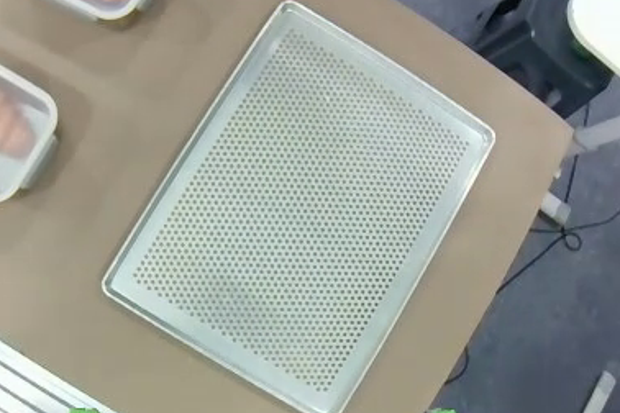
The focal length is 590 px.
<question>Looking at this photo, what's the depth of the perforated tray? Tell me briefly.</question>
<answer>Around 66.4 centimetres.</answer>
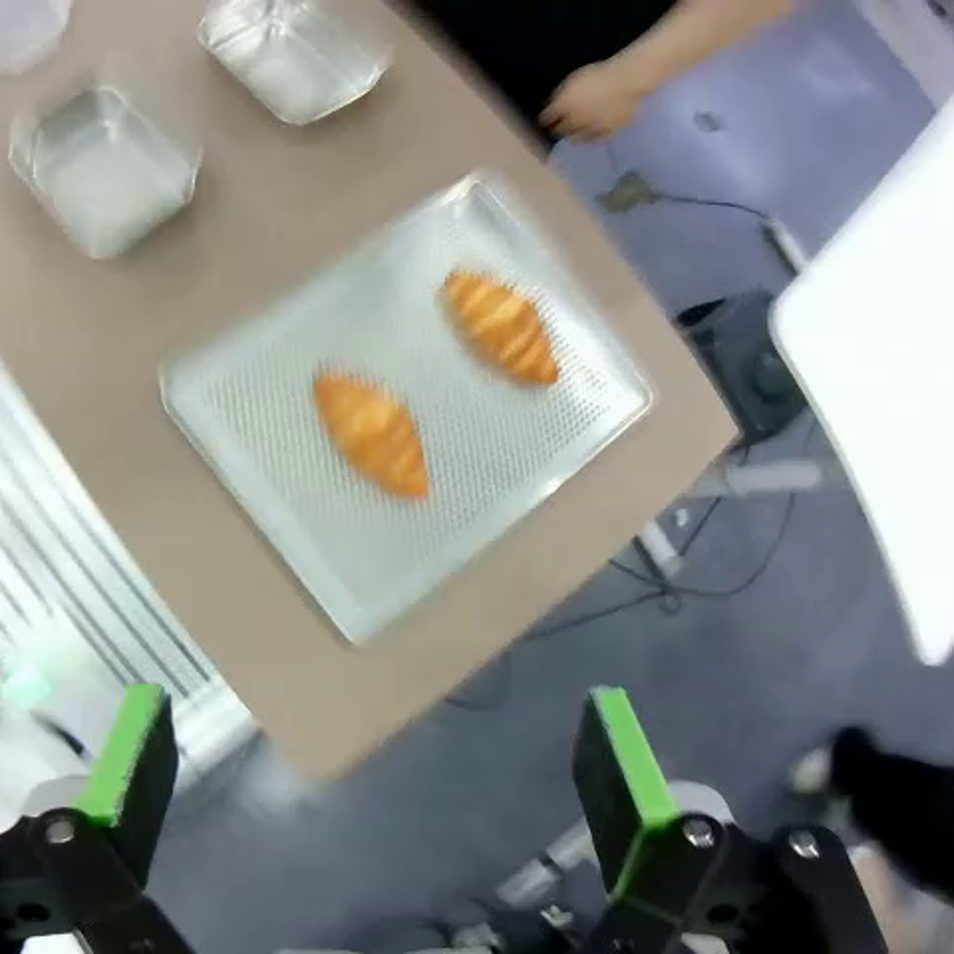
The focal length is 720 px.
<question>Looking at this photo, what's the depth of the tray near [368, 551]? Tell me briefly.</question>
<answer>Around 66.0 centimetres.</answer>
